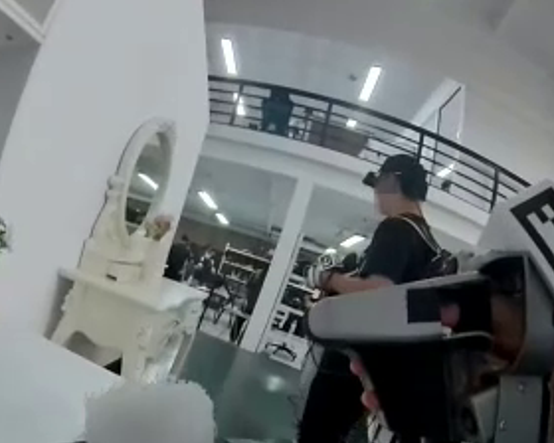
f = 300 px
distance from camera to the small white roll seen at (149, 442) in millimeters? 69 millimeters
In terms of depth, which comes first from the camera: the surface at (105, 347) or the surface at (141, 125)? The surface at (105, 347)
If I drew a straight line from the surface at (111, 133) to the small white roll seen at (149, 442), how long would it be in millimeters? 1250 millimeters
Tell me how far into the scene the surface at (86, 157) sits, measured from the camera. In millimeters, please. 934 millimeters
Note to self: check how much farther the surface at (287, 315) is from the camera than the surface at (111, 133). In millimeters, please. 2993 millimeters
Is the surface at (111, 311) more in the foreground than the surface at (155, 76)? Yes or no? Yes
Taking depth into account, what's the distance between the surface at (111, 311) and the surface at (105, 347) in millimeters? 139 millimeters
